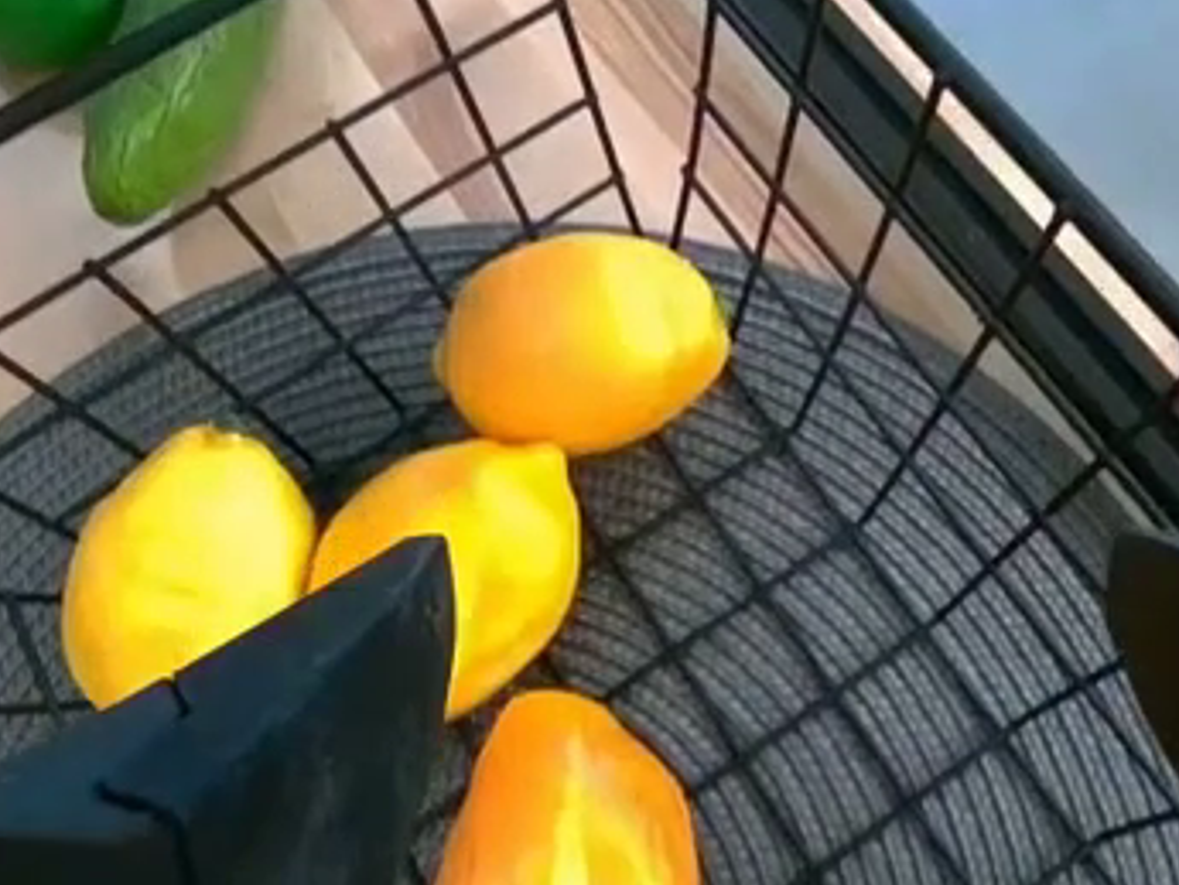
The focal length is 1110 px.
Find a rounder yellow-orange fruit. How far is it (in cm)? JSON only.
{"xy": [579, 333], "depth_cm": 24.6}
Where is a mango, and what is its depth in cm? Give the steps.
Location: (562, 849)
Edges: (445, 845), (695, 845)
Size in the image = 695 - 445 = 250 px
Real size: about 4.7 cm
Depth = focal length * real size / size in the image = 1110 * 4.7 / 250 = 20.9 cm
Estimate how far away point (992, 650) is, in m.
0.260
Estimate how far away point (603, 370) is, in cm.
24.5
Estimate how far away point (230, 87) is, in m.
0.320
